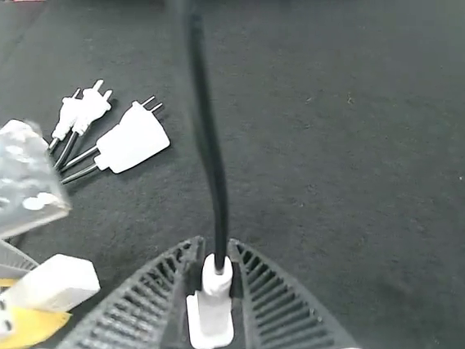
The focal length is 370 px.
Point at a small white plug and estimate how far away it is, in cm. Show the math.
Location: (96, 106)
Endpoints: (82, 99), (98, 117)
Size in the image = √((98 - 82)² + (117 - 99)²) = 24 px
Real size ≈ 2.0 cm
Depth = focal length × real size / size in the image = 370 × 2.0 / 24 = 30.8 cm
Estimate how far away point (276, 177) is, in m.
0.259
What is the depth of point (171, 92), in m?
0.316
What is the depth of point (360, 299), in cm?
21.1
